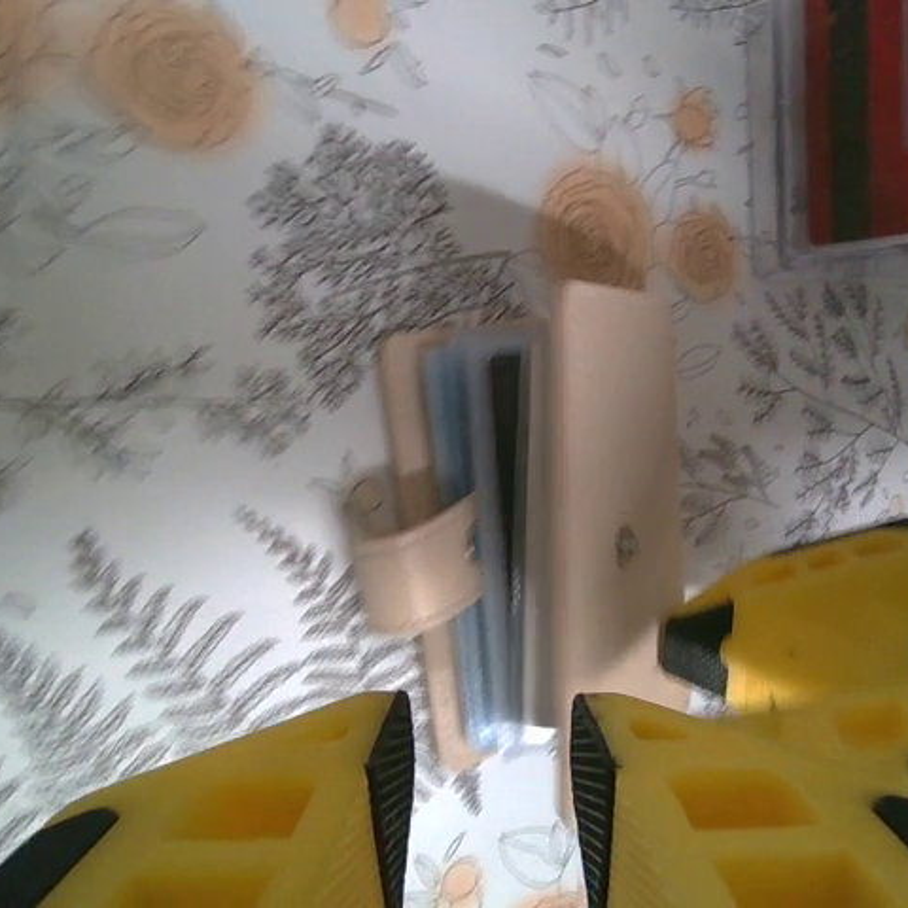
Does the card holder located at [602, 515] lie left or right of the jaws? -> Right.
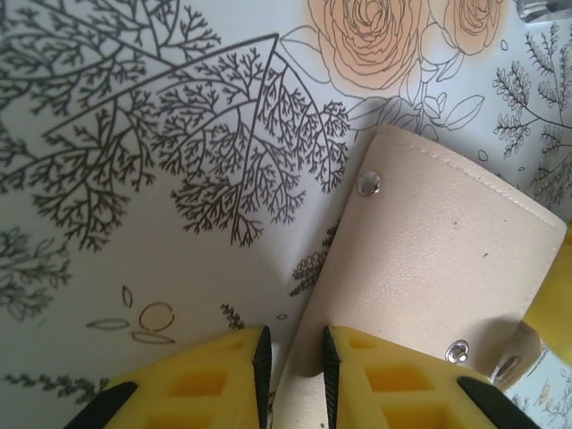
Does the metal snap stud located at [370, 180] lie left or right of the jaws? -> Right.
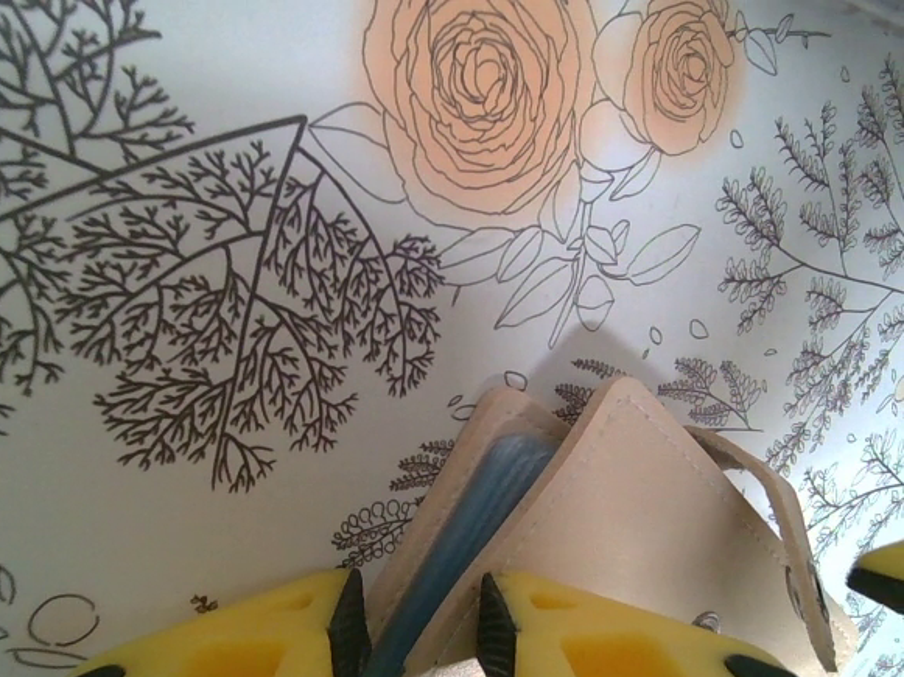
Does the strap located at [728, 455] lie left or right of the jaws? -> Right.
